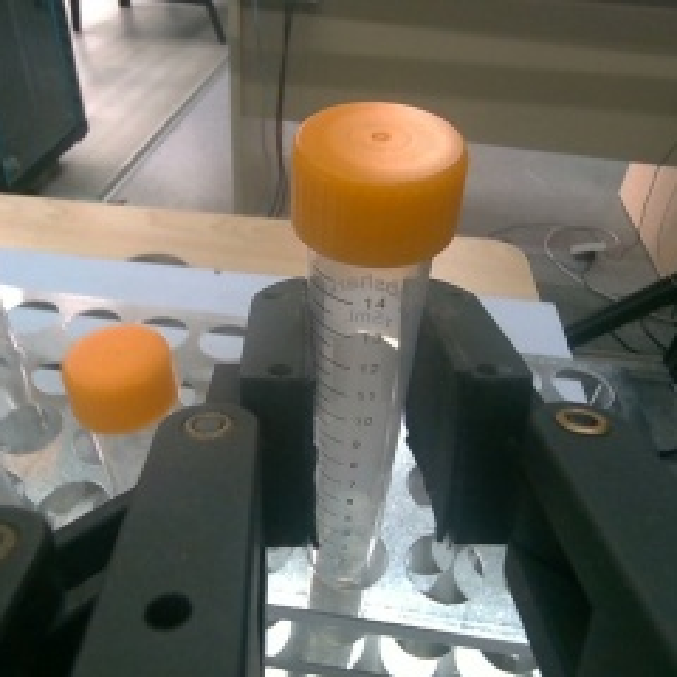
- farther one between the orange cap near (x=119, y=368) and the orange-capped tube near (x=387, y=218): the orange cap
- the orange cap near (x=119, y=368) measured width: 1.9 cm
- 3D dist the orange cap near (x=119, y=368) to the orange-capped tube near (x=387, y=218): 6.7 cm
